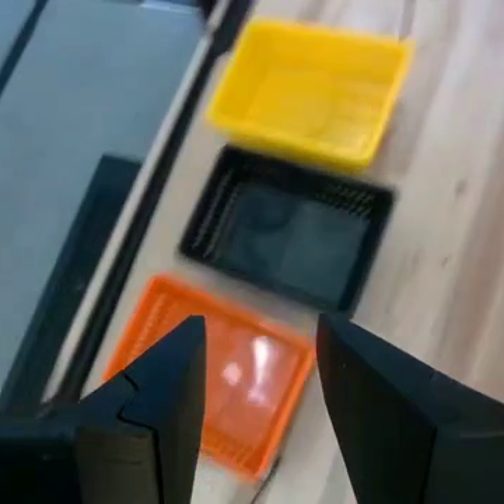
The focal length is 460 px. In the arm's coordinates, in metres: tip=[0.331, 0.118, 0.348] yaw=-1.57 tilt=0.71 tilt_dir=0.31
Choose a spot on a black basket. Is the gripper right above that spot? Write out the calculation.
Black basket: at (287, 223)
Going straight down, the gripper lands at: (327, 389)
Error right in the picture ≈ -0.023 m
Error up in the picture ≈ 0.152 m
Picture right, in the arm's axes = (cos(yaw), sin(yaw)) = (cos(-1.57), sin(-1.57)) = (0.001, -1.000)
Picture up, in the arm's axes = (-sin(yaw), cos(yaw)) = (1.000, 0.001)
Move = error right × picture right + error up × picture up = -0.023 × (0.001, -1.000) + 0.152 × (1.000, 0.001) = (0.152, 0.023) m
Target = tip + move = (0.331, 0.118) + (0.152, 0.023) = (0.483, 0.141) m
Distance to move = √(0.152² + 0.023²) = 0.154 m
Lined up (within 0.02 m)? 0.154 ≥ 0.02, so no
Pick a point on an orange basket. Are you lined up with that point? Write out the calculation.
Orange basket: at (259, 363)
Going straight down, the gripper lands at: (327, 389)
Error right in the picture ≈ -0.057 m
Error up in the picture ≈ 0.022 m
Picture right, in the arm's axes = (cos(yaw), sin(yaw)) = (cos(-1.57), sin(-1.57)) = (0.001, -1.000)
Picture up, in the arm's axes = (-sin(yaw), cos(yaw)) = (1.000, 0.001)
Move = error right × picture right + error up × picture up = -0.057 × (0.001, -1.000) + 0.022 × (1.000, 0.001) = (0.022, 0.057) m
Target = tip + move = (0.331, 0.118) + (0.022, 0.057) = (0.353, 0.175) m
Distance to move = √(0.022² + 0.057²) = 0.061 m
Lined up (within 0.02 m)? 0.061 ≥ 0.02, so no
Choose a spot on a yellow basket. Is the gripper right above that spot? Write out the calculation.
Yellow basket: at (305, 95)
Going straight down, the gripper lands at: (327, 389)
Error right in the picture ≈ 0.004 m
Error up in the picture ≈ 0.288 m
Picture right, in the arm's axes = (cos(yaw), sin(yaw)) = (cos(-1.57), sin(-1.57)) = (0.001, -1.000)
Picture up, in the arm's axes = (-sin(yaw), cos(yaw)) = (1.000, 0.001)
Move = error right × picture right + error up × picture up = 0.004 × (0.001, -1.000) + 0.288 × (1.000, 0.001) = (0.288, -0.004) m
Target = tip + move = (0.331, 0.118) + (0.288, -0.004) = (0.619, 0.114) m
Distance to move = √(0.288² + (-0.004)²) = 0.288 m
Lined up (within 0.02 m)? 0.288 ≥ 0.02, so no
